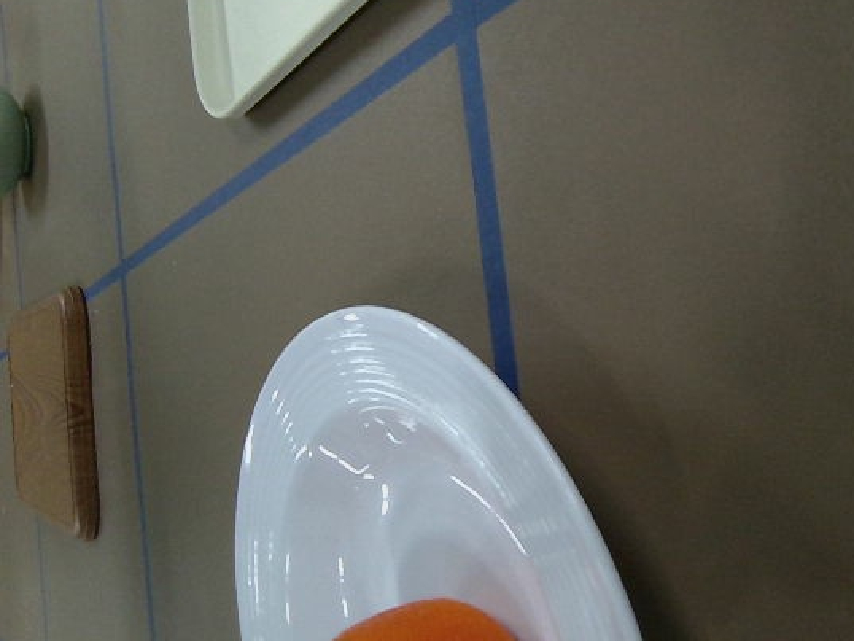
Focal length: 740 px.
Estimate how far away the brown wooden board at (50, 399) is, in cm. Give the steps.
Actual size ≈ 20.3 cm
Endpoints: (45, 299), (58, 523)
Size in pixels = √((58 − 45)² + (523 − 299)²) = 224 px
Depth = focal length × actual size / size in pixels = 740 × 20.3 / 224 = 67.1 cm
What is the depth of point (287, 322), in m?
0.34
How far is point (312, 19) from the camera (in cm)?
30.2
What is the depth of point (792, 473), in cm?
16.1
